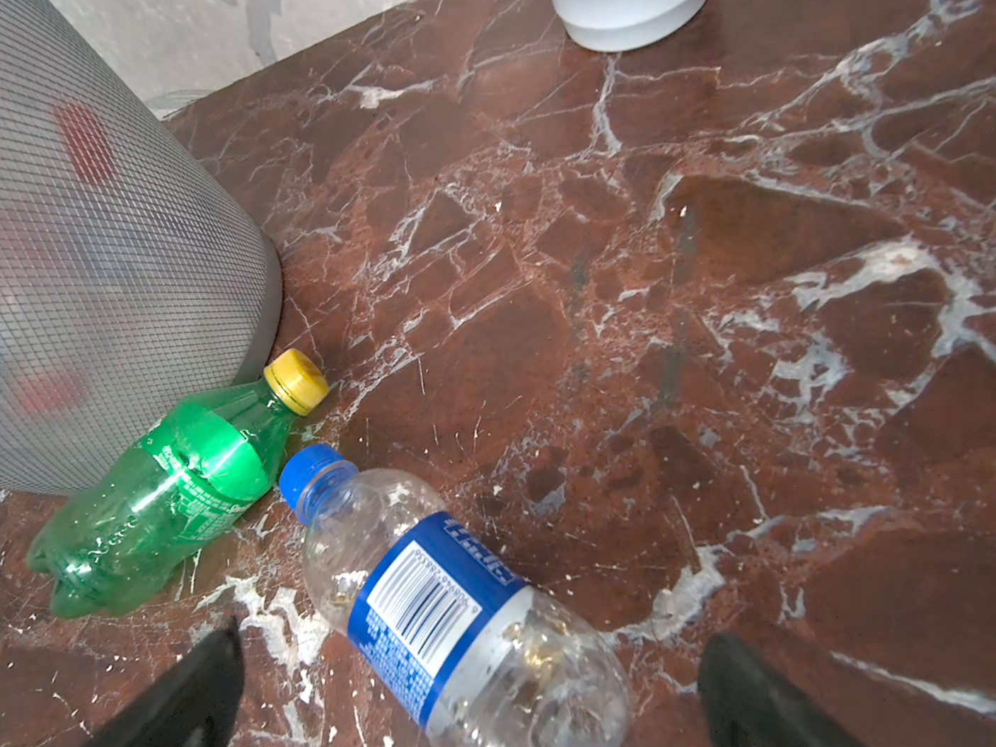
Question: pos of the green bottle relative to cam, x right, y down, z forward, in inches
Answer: (-5.0, 1.6, 8.7)

